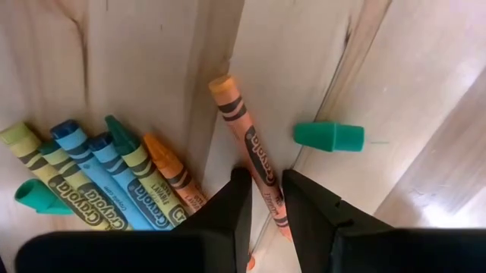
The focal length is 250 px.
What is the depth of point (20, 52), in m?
0.078
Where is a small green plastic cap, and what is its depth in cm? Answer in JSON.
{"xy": [329, 136], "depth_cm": 9.0}
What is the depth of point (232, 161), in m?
0.103
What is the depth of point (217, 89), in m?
0.082
